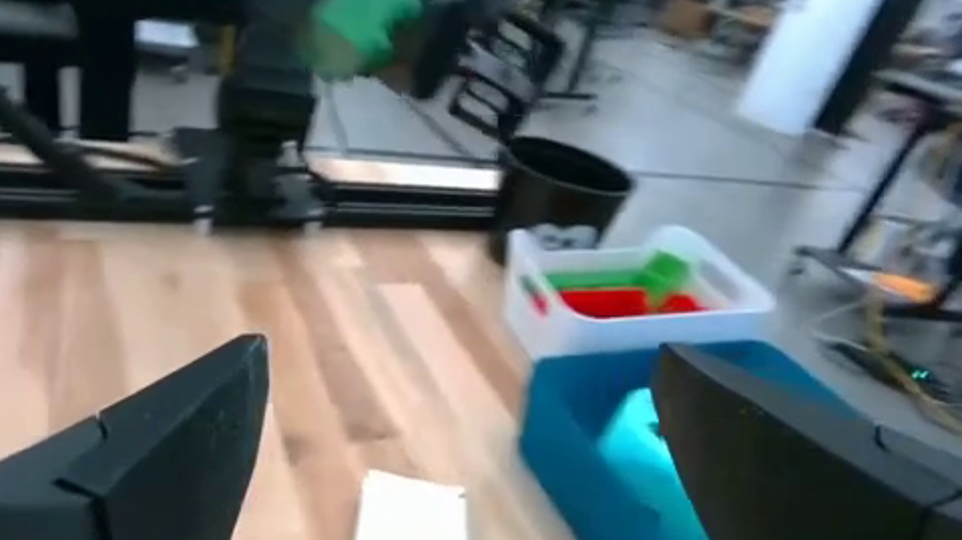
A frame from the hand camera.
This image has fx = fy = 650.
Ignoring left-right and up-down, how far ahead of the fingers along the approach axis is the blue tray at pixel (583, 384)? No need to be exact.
0.32m
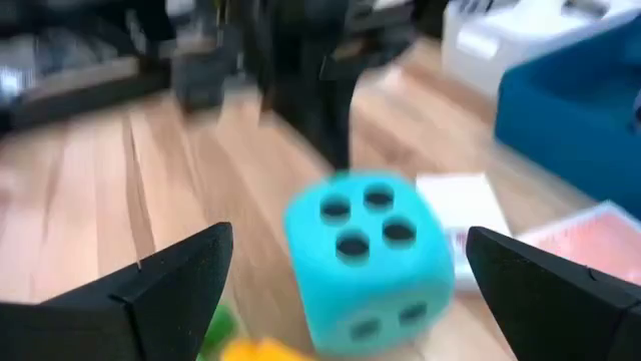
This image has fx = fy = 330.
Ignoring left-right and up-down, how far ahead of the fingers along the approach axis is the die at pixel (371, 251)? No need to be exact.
0.04m
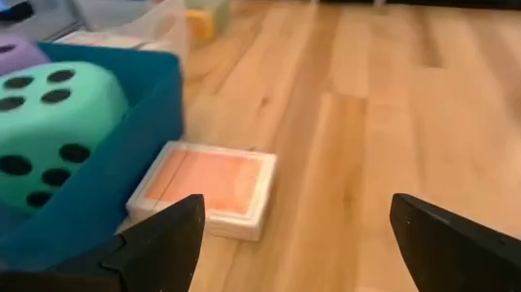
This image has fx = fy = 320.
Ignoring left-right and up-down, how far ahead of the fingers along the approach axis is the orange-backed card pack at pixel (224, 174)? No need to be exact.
0.11m
